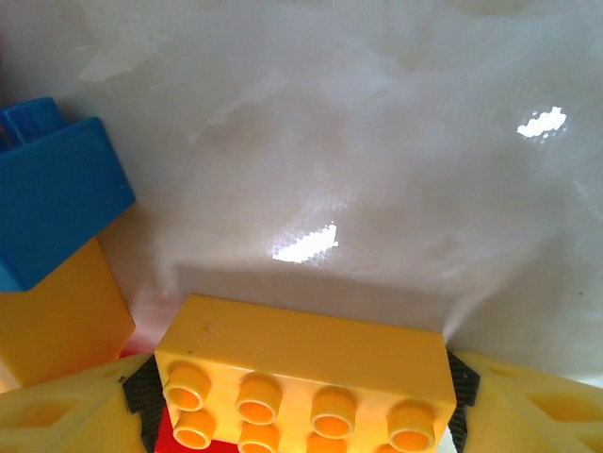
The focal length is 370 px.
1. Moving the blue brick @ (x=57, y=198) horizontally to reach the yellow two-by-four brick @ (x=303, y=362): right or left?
right
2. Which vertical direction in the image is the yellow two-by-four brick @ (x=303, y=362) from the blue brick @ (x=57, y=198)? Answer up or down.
down
